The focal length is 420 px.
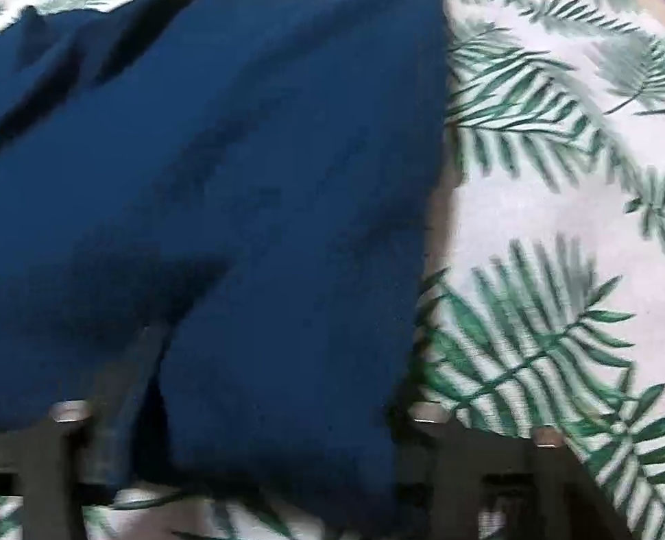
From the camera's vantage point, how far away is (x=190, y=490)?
9.7 cm

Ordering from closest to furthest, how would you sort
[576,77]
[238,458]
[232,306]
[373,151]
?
1. [238,458]
2. [232,306]
3. [373,151]
4. [576,77]

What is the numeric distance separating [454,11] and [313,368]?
268 mm

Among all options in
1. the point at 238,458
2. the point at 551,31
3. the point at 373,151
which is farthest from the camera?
the point at 551,31

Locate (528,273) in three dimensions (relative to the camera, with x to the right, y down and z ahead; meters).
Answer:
(0.068, 0.003, 0.135)

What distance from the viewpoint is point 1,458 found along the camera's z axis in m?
0.057

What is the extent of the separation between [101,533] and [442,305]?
12.4cm

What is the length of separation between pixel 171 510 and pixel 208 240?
3.17 inches

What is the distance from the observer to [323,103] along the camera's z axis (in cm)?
15.7

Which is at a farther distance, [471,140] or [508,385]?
[471,140]

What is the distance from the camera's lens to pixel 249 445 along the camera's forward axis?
8.7 cm

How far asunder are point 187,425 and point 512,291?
0.105 m

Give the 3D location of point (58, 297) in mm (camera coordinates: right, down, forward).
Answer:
(-88, 11, 116)

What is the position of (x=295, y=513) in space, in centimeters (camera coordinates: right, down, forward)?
(-0.7, 6.3, 9.6)

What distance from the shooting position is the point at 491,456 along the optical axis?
0.075m

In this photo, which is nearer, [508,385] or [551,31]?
[508,385]

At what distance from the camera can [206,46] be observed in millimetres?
200

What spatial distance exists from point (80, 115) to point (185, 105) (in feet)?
0.206

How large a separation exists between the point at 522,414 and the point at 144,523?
0.353 ft

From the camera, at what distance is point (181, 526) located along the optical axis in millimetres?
93

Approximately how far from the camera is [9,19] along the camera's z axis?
14.02 inches

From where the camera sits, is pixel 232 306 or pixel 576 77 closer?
pixel 232 306

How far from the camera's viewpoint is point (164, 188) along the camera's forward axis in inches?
5.37
